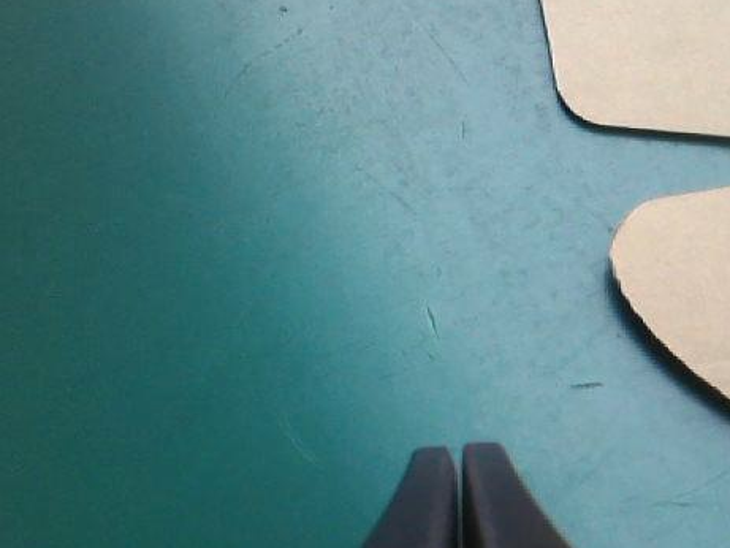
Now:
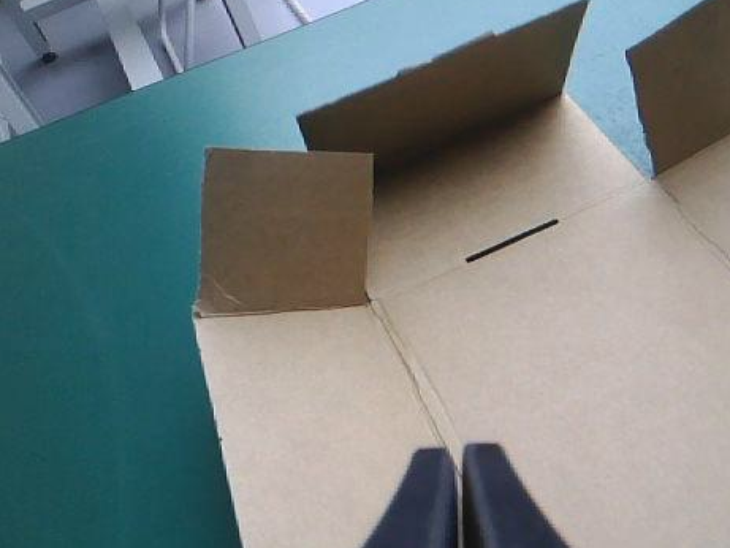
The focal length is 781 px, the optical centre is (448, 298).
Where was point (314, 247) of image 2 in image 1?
out of view
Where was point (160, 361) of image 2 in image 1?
out of view
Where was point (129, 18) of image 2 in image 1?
out of view
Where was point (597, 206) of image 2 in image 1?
out of view
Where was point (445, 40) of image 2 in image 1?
out of view
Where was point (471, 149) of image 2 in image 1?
out of view
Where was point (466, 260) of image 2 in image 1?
out of view
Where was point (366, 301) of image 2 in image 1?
out of view
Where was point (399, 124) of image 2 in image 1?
out of view
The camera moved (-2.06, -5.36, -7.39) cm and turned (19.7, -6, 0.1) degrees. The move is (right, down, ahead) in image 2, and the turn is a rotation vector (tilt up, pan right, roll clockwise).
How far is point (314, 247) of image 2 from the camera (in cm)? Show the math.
Match in image 1: out of view, so can't triangulate
Estimated depth ≈ 42.1 cm
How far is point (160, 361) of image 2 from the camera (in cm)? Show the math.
Match in image 1: out of view, so can't triangulate
Estimated depth ≈ 45.3 cm
